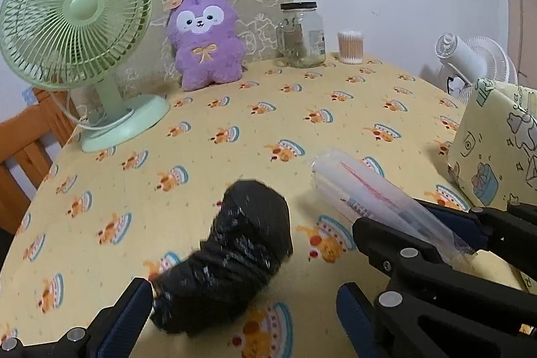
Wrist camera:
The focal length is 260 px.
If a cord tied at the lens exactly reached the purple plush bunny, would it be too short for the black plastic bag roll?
No

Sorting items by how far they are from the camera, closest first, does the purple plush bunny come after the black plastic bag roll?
Yes

